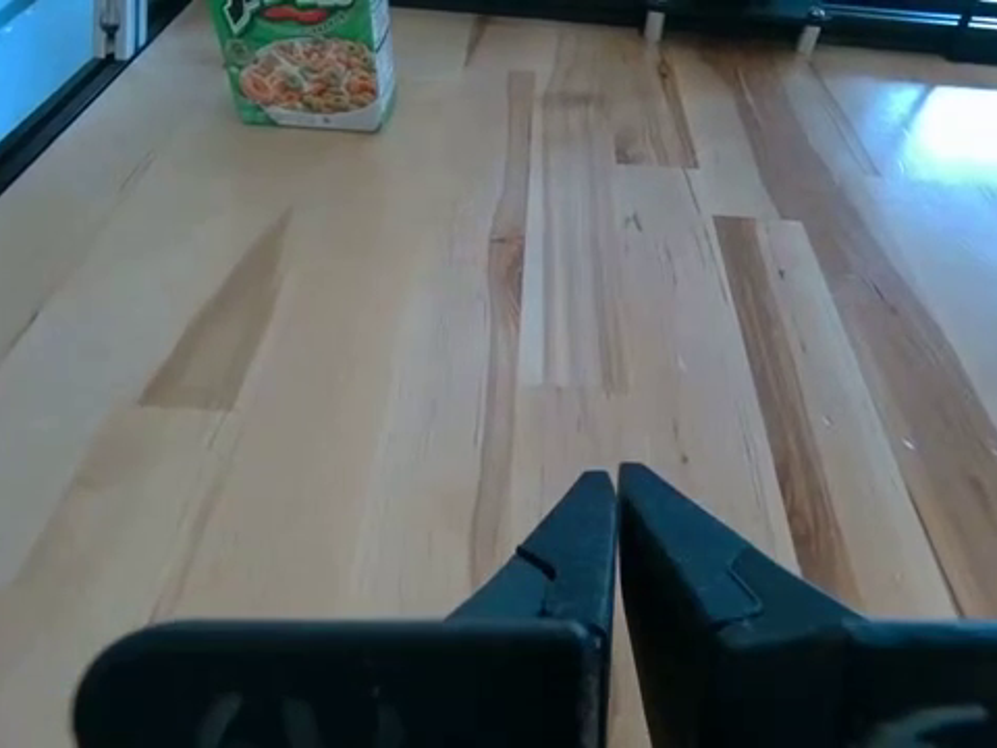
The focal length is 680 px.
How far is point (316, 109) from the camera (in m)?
0.334
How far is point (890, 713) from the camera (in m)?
0.036
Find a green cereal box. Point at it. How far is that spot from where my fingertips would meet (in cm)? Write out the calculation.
Where the fingertips would meet: pixel (621, 487), depth ≈ 10.9 cm
Green cereal box: pixel (308, 59), depth ≈ 31.7 cm
Forward = object depth - fingertip depth = 31.7 - 10.9 = 20.8 cm
Right of the fingertips ≈ -12.8 cm
Down from the fingertips ≈ -16.7 cm
Total distance = √(forward² + right² + down²) = √(20.8² + (-12.8)² + (-16.7)²) = 29.6 cm
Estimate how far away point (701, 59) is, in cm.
44.1
